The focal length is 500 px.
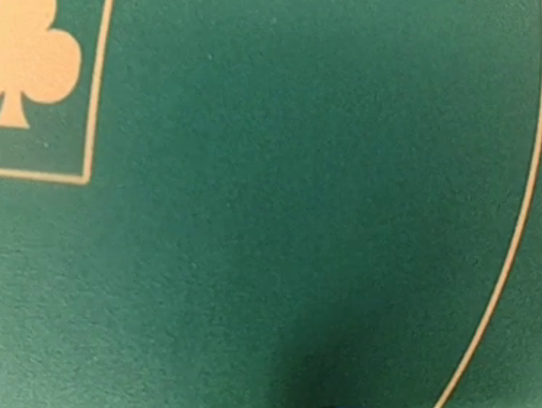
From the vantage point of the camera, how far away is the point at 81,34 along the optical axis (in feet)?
0.327

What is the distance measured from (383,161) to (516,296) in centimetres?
4.6

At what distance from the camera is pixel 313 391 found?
109 millimetres

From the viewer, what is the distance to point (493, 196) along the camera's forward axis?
0.103 meters

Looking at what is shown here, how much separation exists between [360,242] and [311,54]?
1.61 inches

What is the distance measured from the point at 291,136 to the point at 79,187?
0.155ft

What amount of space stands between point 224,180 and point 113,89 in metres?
0.031

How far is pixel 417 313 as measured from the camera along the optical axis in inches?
4.19

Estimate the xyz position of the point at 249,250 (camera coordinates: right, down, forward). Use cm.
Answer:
(-0.5, 1.0, 10.5)

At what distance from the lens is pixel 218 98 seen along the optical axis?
10.1 centimetres

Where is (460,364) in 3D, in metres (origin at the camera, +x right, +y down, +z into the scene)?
(0.045, 0.038, 0.108)

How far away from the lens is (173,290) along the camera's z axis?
10.6cm

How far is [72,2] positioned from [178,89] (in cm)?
3.3

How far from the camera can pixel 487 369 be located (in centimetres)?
10.8

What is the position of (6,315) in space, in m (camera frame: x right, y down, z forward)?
(-0.065, 0.026, 0.107)

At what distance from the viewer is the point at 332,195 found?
10.3 centimetres

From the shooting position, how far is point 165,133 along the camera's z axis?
0.335 ft
